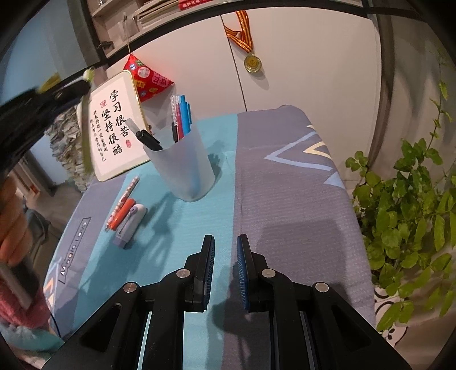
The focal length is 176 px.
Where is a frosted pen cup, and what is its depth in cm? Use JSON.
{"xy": [186, 170], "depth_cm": 21.3}
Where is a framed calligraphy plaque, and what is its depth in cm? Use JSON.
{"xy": [113, 127], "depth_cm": 33.4}
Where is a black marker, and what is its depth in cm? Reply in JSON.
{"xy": [148, 139], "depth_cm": 16.9}
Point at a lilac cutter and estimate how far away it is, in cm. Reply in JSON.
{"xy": [131, 225], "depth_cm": 23.6}
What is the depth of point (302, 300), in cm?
6.2
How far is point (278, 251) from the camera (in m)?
0.172
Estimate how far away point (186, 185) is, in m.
0.226
